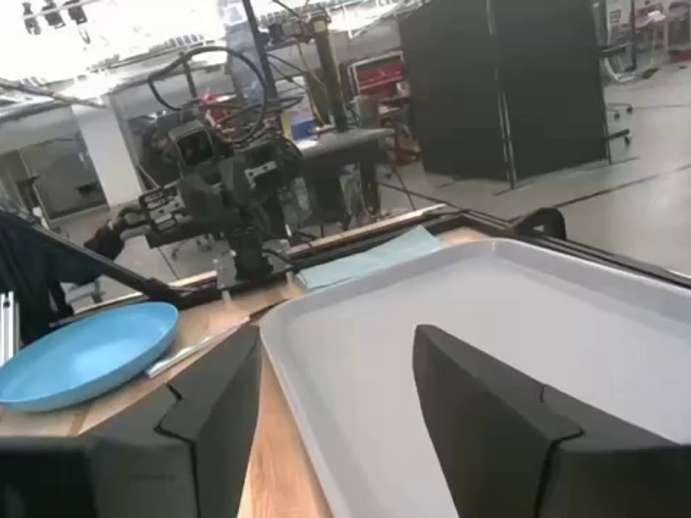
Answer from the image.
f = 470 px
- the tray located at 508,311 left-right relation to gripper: right
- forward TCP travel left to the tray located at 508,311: 35 centimeters
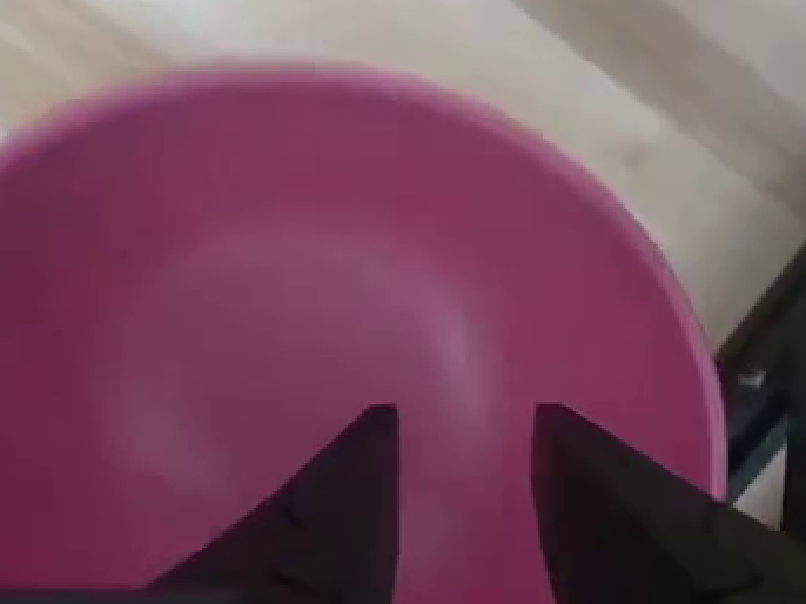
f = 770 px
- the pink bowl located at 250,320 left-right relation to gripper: left
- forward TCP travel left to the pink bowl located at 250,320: 8 centimeters
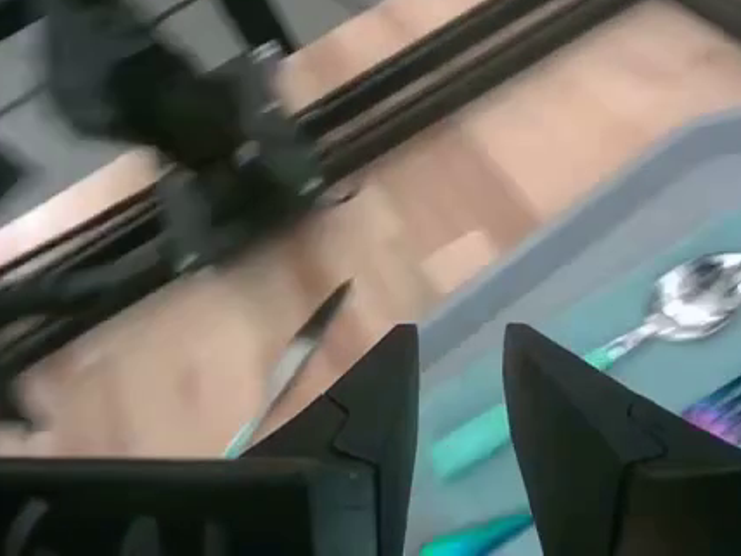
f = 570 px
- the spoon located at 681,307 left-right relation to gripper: right
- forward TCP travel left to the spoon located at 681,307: 18 centimeters
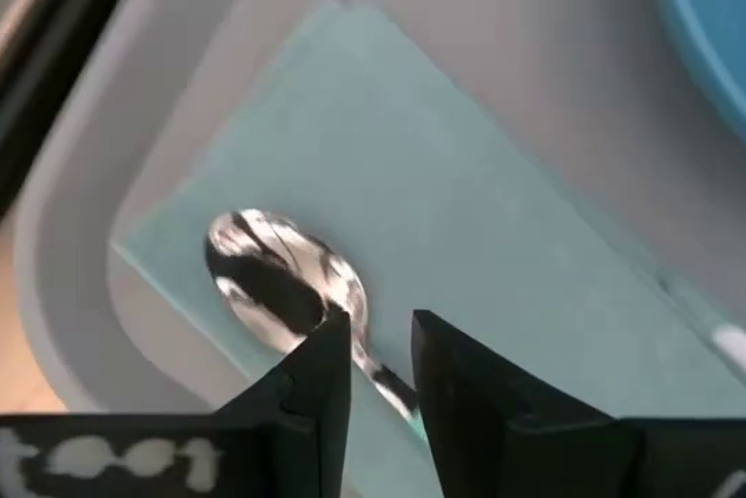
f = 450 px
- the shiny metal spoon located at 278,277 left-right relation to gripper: left
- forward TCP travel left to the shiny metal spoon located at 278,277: 5 centimeters
